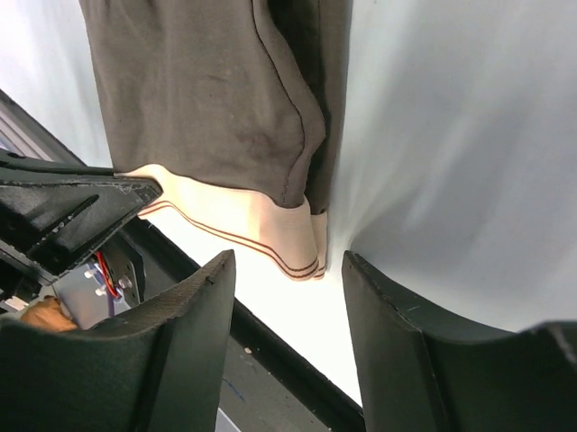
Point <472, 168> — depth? about 0.116 m
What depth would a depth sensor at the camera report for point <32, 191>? about 0.192 m
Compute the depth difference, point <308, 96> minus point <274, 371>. about -0.119 m
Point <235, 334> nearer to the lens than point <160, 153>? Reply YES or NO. NO
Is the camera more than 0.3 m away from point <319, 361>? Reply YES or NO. NO
